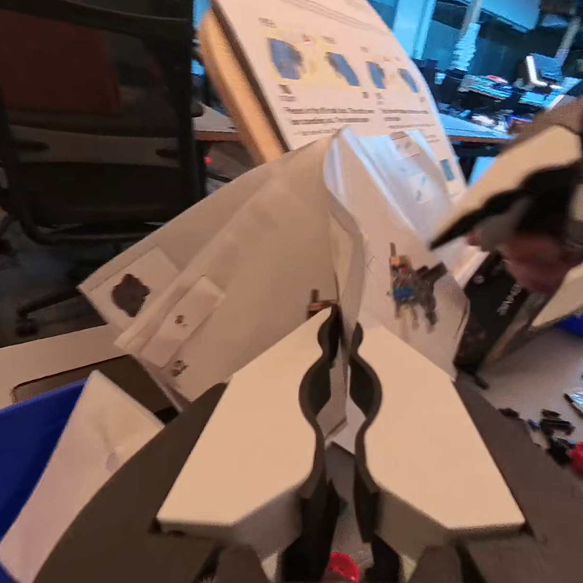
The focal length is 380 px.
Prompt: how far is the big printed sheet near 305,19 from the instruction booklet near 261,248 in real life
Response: 193 millimetres

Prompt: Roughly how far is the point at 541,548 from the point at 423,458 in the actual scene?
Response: 24 millimetres

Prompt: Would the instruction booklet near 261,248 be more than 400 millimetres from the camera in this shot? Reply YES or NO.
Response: NO

